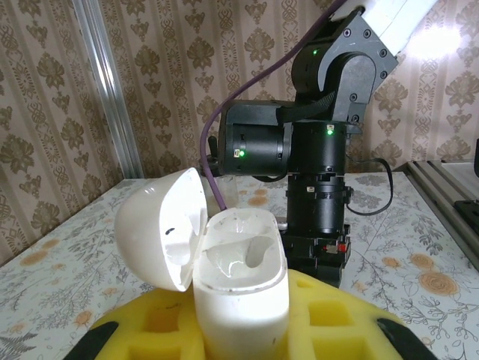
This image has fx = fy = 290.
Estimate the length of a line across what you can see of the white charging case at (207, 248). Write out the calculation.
True span ≈ 4.5 cm
Edge pixels: (148, 183), (284, 332)
Span in pixels = √((284 − 148)² + (332 − 183)²) = 202 px
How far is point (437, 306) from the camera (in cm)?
31.5
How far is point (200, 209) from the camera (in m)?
0.08
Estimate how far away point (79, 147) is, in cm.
67.7
